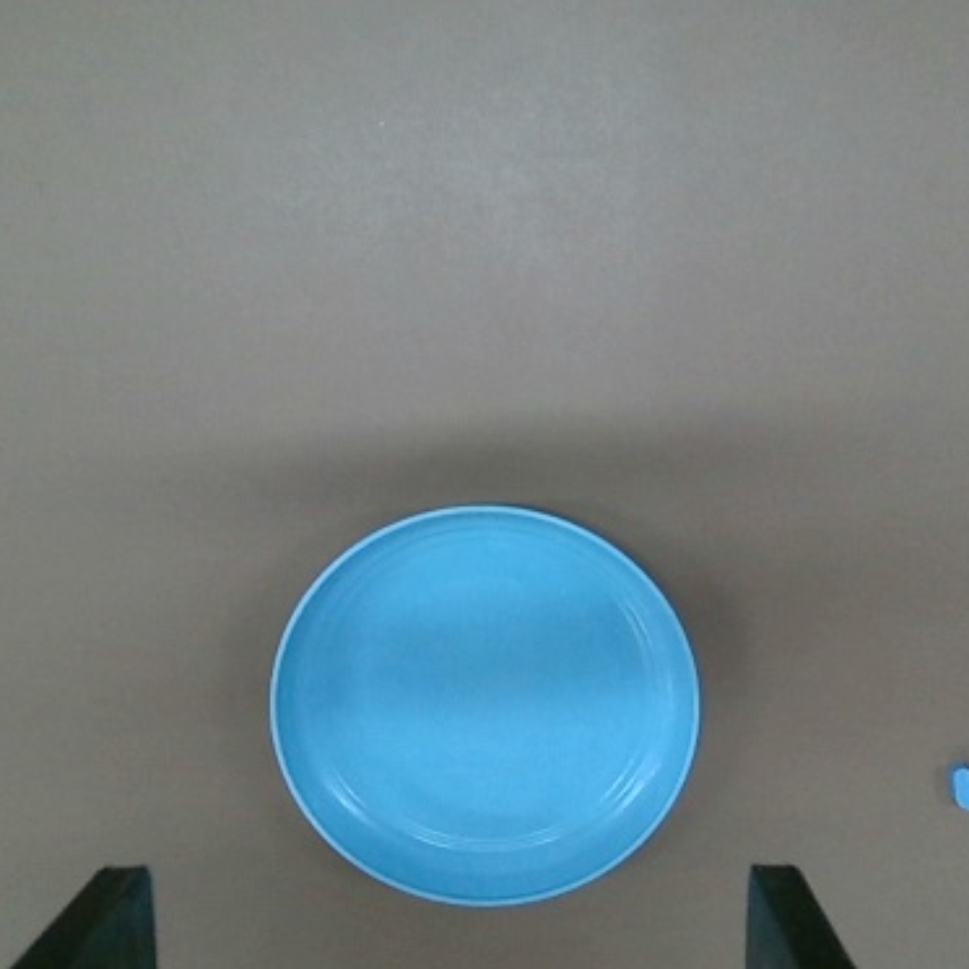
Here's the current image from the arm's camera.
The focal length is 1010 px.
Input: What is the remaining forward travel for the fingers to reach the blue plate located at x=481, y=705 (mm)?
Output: Roughly 313 mm.
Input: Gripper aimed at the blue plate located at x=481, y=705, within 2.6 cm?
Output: No.
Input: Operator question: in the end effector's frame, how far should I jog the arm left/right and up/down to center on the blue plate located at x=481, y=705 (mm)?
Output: Left 7 mm / down 60 mm.
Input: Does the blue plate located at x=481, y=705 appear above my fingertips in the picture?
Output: Yes.
